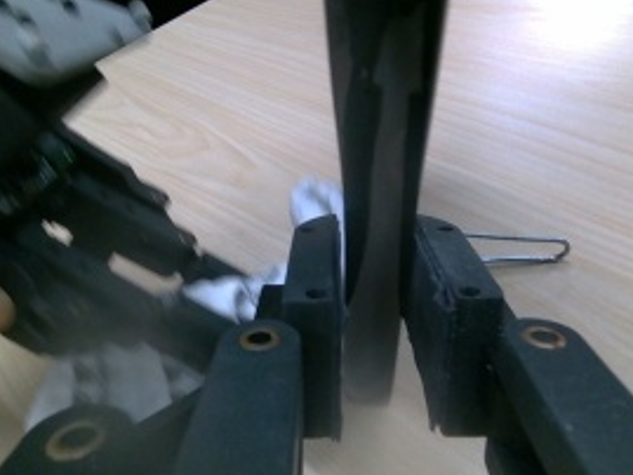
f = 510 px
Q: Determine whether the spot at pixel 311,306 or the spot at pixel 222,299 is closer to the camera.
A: Measured from the camera, the closer of the spot at pixel 311,306 and the spot at pixel 222,299 is the spot at pixel 311,306.
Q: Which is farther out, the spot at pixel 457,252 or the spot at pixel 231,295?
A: Of the spot at pixel 457,252 and the spot at pixel 231,295, the one sitting further away is the spot at pixel 231,295.
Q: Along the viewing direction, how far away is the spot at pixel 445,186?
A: Seen from the camera, the spot at pixel 445,186 lies at a depth of 267 mm.
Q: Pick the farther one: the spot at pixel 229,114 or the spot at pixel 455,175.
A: Given the spot at pixel 229,114 and the spot at pixel 455,175, the farther one from the lens is the spot at pixel 229,114.
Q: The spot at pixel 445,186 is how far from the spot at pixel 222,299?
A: The distance separating the spot at pixel 222,299 and the spot at pixel 445,186 is roughly 140 mm.
